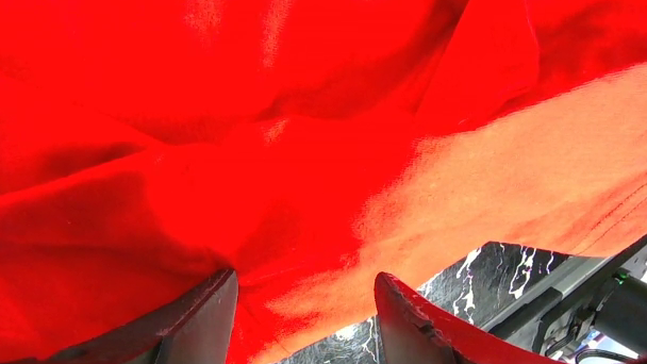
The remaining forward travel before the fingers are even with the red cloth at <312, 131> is 0.02 m.
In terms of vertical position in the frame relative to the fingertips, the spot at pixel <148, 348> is further down.
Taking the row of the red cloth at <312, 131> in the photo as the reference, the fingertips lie below it.
